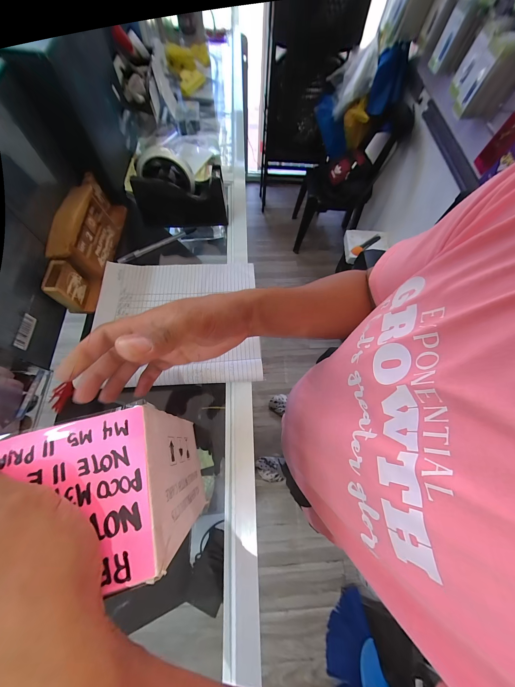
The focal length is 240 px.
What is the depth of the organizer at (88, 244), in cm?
37.5
